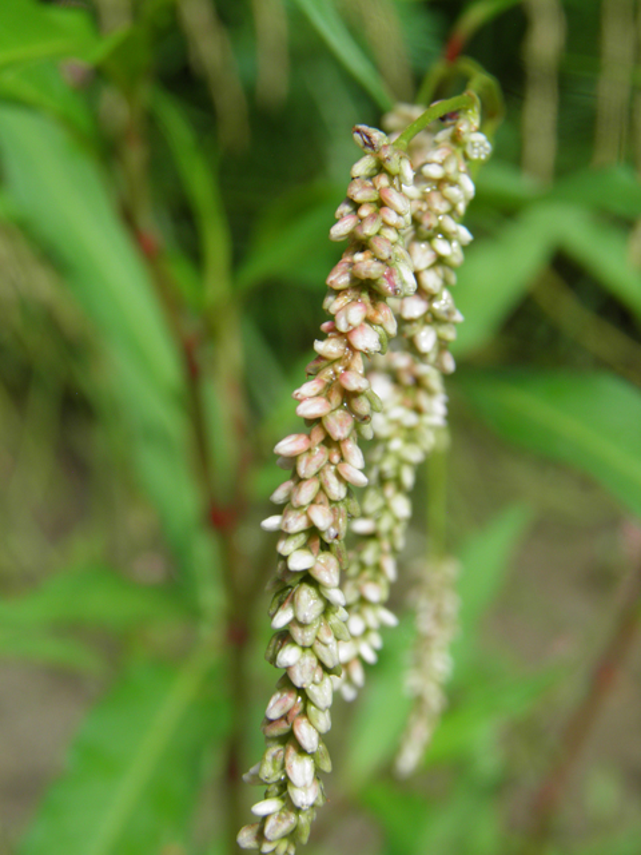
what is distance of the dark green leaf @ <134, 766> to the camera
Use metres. Depth: 0.136 m.
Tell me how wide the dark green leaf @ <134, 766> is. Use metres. Maybe 0.019 m.
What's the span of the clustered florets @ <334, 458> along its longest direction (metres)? I'd put the clustered florets @ <334, 458> at 0.059 m.
